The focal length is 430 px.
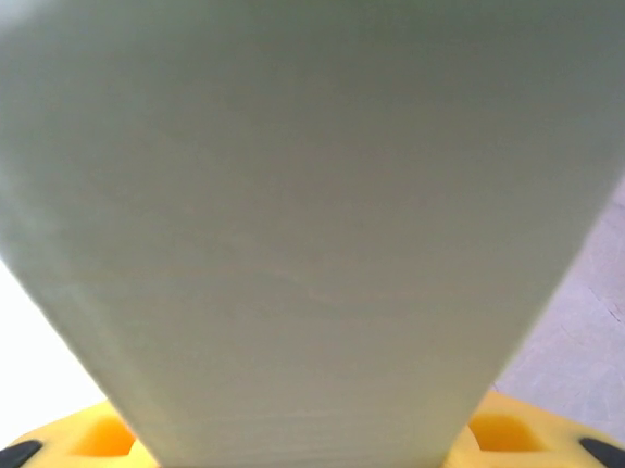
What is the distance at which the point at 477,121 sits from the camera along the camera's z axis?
3.6 cm

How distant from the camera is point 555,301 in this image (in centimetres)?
27.6

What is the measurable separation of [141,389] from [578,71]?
55 mm

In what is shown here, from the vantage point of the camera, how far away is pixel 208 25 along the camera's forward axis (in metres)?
0.03

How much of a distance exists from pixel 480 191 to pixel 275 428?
0.128 feet

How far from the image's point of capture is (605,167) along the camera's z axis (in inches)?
1.49

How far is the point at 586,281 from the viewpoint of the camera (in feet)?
0.90

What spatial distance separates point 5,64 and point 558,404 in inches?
11.11

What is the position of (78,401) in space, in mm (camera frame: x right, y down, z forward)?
(-225, 162, 402)

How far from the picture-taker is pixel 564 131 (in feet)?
0.12

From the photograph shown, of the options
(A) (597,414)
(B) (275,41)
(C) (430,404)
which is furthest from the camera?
(A) (597,414)

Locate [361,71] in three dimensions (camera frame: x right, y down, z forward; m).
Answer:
(0.004, -0.013, 0.034)

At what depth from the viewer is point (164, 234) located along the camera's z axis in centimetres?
3.9

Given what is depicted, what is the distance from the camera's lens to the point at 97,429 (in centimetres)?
6.5

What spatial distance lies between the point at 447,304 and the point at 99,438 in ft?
0.18

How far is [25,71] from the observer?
32mm

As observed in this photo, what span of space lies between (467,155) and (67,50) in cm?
3.3

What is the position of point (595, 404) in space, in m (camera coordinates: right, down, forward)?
(0.151, 0.092, 0.231)

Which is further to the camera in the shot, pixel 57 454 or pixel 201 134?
pixel 57 454

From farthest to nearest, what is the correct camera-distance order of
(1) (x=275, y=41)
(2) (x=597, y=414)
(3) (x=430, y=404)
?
(2) (x=597, y=414)
(3) (x=430, y=404)
(1) (x=275, y=41)

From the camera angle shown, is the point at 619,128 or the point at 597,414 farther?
the point at 597,414

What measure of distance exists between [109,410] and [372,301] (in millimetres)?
52
